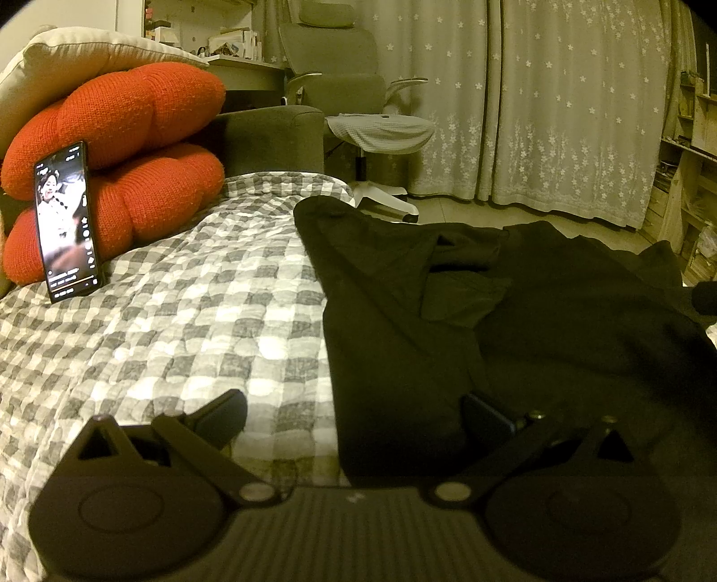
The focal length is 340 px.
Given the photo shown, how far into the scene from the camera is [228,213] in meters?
0.372

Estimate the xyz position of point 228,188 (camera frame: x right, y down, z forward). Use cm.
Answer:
(-21.4, -21.7, 50.9)

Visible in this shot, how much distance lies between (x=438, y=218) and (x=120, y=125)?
1393 millimetres

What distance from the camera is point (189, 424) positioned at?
0.318 feet

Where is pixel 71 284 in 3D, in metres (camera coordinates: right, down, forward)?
(-0.283, -0.031, 0.241)

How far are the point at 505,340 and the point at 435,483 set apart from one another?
0.135 meters

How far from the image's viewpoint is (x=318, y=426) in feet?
0.456

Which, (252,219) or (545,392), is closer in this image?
(545,392)

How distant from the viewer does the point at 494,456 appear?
2.90 inches

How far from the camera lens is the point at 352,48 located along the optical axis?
119.6 centimetres

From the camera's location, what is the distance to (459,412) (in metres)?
0.134

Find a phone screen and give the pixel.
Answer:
(67, 224)

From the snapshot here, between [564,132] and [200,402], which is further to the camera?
[564,132]

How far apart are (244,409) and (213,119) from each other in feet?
1.688

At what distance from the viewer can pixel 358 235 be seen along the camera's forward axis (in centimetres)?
26.4

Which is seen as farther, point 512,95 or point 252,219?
point 512,95

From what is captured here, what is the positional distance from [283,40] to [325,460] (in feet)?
5.152

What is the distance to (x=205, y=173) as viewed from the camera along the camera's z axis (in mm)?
376
